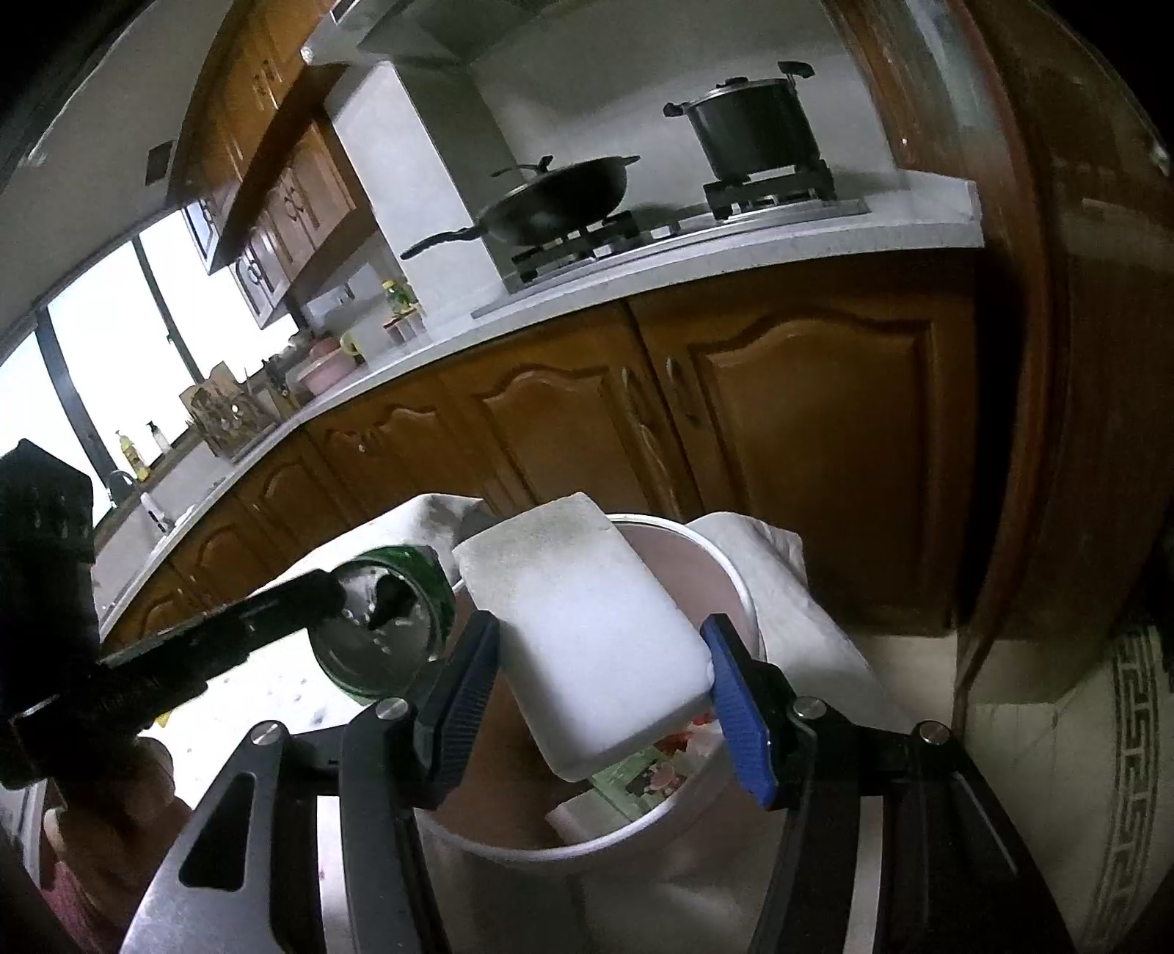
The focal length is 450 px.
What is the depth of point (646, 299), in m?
0.552
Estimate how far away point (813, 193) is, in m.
0.513
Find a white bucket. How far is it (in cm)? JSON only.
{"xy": [495, 816], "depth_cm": 21.1}
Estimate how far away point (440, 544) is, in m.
0.427
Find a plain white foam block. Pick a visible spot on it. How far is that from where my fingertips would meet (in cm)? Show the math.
Where the fingertips would meet: at (599, 629), depth ≈ 12.9 cm
Plain white foam block: at (605, 667), depth ≈ 10.4 cm
Forward = object depth - fingertip depth = 10.4 - 12.9 = -2.5 cm
Right of the fingertips ≈ 0.1 cm
Down from the fingertips ≈ 0.3 cm
Straight-line distance = sqrt(forward^2 + right^2 + down^2) = sqrt((-2.5)^2 + 0.1^2 + 0.3^2) = 2.5 cm
